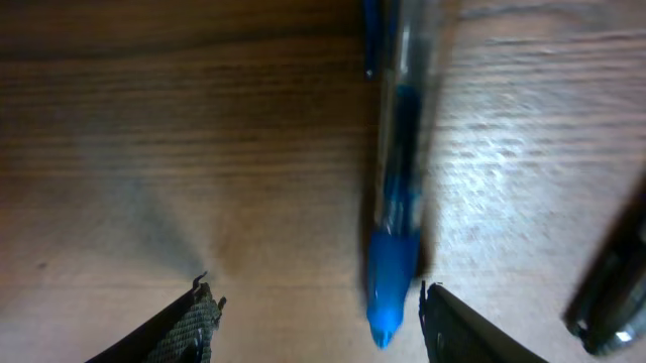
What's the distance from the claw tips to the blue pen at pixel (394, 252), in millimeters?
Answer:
Estimated at 27 millimeters.
